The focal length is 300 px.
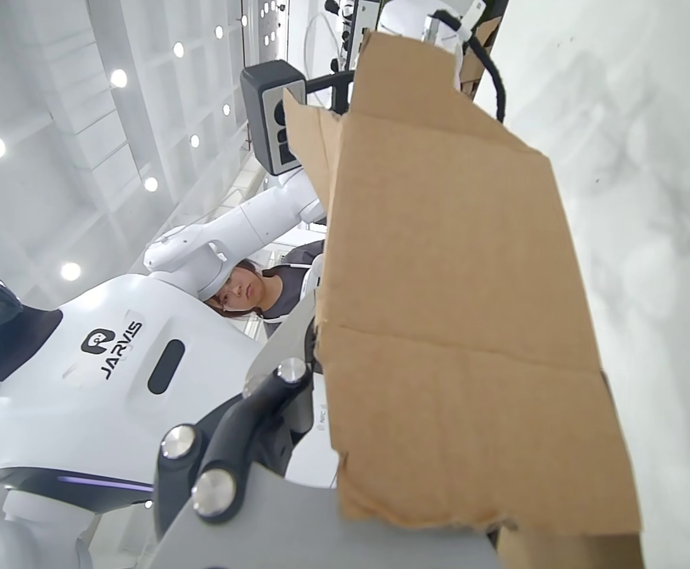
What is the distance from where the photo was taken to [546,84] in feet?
1.061

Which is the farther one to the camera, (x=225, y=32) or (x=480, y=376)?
(x=225, y=32)

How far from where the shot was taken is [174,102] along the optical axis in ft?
16.074

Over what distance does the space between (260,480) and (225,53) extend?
25.539ft

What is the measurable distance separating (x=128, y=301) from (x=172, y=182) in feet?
19.308

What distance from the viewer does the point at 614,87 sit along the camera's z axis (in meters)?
0.232

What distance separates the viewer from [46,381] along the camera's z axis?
0.293 meters

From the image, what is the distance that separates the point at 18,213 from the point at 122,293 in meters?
4.692

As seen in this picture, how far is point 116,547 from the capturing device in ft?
11.272

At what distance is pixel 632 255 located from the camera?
21.0cm

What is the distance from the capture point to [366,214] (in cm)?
8.2

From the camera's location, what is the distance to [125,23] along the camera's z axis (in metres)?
3.668

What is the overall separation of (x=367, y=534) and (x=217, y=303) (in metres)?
0.902

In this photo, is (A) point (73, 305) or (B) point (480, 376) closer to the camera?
(B) point (480, 376)

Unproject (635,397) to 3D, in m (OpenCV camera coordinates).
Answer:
(0.200, 0.078, 0.194)

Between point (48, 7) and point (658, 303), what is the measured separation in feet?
18.535

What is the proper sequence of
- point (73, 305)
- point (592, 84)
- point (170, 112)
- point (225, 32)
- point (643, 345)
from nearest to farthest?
point (643, 345) → point (592, 84) → point (73, 305) → point (170, 112) → point (225, 32)

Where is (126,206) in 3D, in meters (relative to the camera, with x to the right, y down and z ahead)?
(-3.368, -1.195, 4.404)

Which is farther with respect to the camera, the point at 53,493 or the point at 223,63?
the point at 223,63

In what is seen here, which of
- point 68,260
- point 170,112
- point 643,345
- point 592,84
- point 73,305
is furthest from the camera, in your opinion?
point 170,112

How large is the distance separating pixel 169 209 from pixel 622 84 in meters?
6.153

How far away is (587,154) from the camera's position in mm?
260

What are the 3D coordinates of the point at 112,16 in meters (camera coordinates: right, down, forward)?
(-3.122, -3.603, 3.592)
